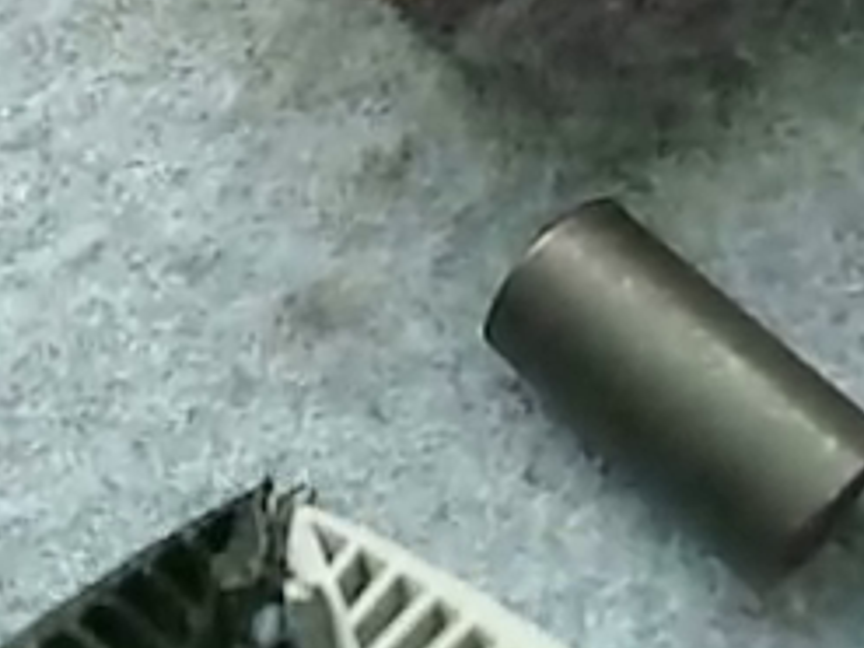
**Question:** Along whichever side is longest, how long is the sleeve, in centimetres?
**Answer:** 3.5 centimetres

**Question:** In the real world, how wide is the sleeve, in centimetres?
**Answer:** 1.7 centimetres

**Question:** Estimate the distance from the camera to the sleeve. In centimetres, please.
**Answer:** 13.5 centimetres

